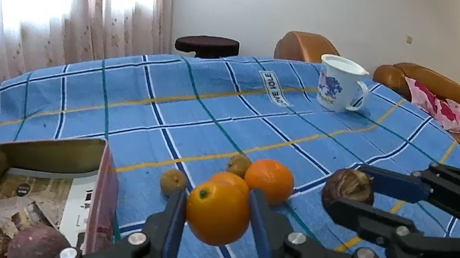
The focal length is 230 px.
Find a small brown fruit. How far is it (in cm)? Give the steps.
Location: (174, 180)
Endpoints: (160, 186), (185, 175)
Size in pixels = √((185 - 160)² + (186 - 175)²) = 27 px
Real size ≈ 2.5 cm
Distance from the camera = focal length × real size / size in pixels = 230 × 2.5 / 27 = 21.3 cm
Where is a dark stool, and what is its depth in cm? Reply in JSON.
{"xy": [208, 47], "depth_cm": 191.4}
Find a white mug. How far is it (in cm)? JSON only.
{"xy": [341, 76], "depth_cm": 37.8}
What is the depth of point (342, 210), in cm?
11.5
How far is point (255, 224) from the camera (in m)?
0.10
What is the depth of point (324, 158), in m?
0.27
